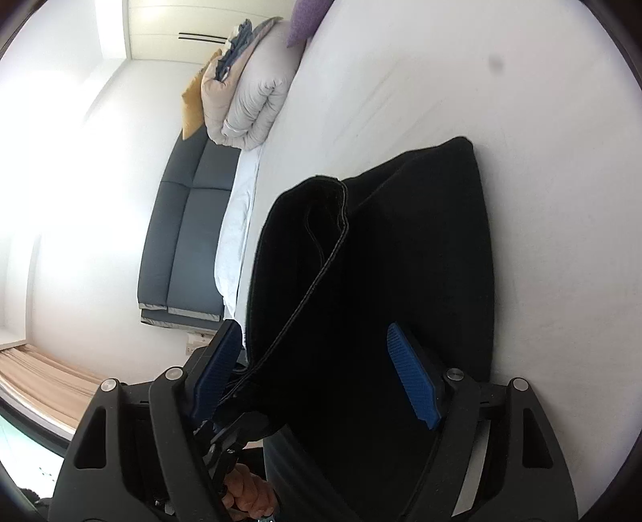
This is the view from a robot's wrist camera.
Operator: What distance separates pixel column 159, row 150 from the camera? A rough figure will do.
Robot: Pixel column 159, row 150 sits about 63 in away.
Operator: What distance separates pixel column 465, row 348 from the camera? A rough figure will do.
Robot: Pixel column 465, row 348 sits about 3 in away.
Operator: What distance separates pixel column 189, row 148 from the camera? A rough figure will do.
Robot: Pixel column 189, row 148 sits about 62 in away.
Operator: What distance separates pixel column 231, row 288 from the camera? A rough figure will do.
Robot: Pixel column 231, row 288 sits about 46 in away.
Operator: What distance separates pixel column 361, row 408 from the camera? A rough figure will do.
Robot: Pixel column 361, row 408 sits about 5 in away.
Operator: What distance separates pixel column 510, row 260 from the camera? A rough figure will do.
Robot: Pixel column 510, row 260 sits about 3 in away.
